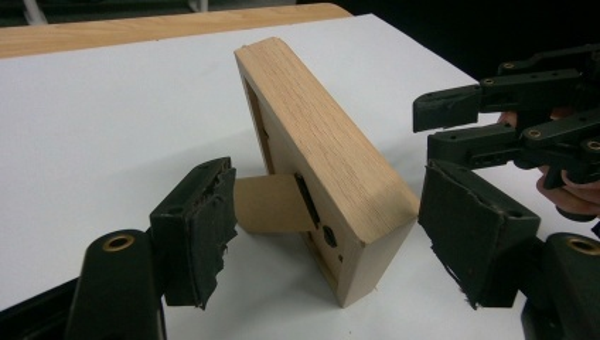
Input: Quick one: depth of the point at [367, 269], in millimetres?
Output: About 152 millimetres.
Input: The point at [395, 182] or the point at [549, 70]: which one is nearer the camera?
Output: The point at [395, 182].
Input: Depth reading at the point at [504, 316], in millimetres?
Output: About 225 millimetres.
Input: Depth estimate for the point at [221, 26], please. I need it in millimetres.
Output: About 452 millimetres.
